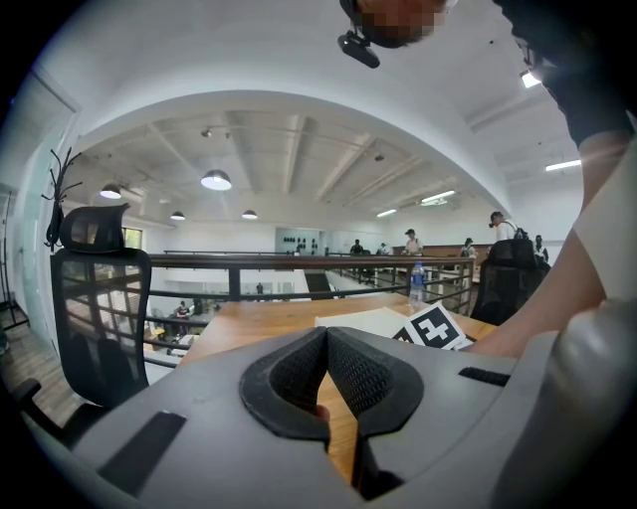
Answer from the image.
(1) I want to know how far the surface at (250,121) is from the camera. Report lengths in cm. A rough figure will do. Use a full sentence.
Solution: Looking through the camera, the surface at (250,121) is about 235 centimeters away.
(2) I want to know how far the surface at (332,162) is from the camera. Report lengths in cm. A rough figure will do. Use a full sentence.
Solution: Looking through the camera, the surface at (332,162) is about 394 centimeters away.
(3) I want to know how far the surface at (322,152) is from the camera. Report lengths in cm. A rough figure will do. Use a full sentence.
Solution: Looking through the camera, the surface at (322,152) is about 352 centimeters away.
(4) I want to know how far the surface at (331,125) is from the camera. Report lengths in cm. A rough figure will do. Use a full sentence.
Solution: Looking through the camera, the surface at (331,125) is about 261 centimeters away.
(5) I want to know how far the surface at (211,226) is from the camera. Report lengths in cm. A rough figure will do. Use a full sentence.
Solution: Looking through the camera, the surface at (211,226) is about 517 centimeters away.
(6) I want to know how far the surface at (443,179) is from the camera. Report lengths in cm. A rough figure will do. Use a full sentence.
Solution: Looking through the camera, the surface at (443,179) is about 344 centimeters away.
